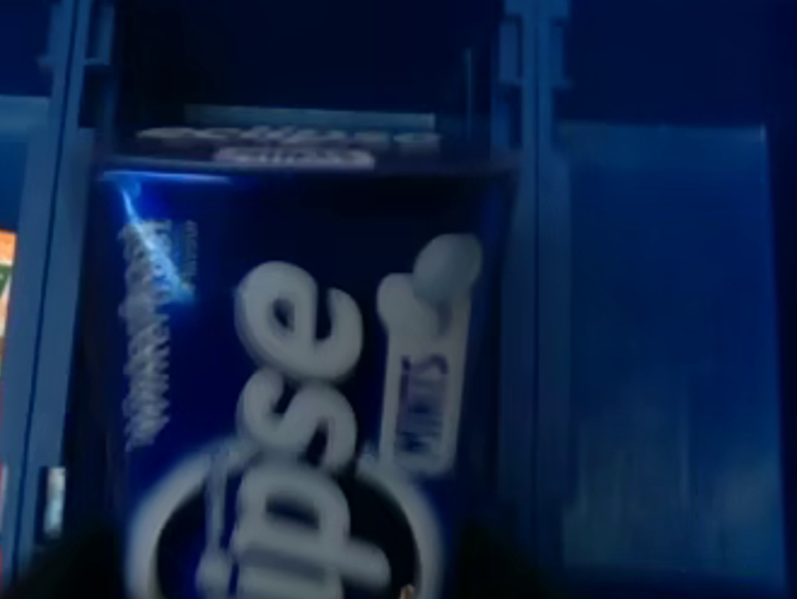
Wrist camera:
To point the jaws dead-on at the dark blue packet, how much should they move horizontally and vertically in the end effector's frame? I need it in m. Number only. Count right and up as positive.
(+0.000, +0.035)

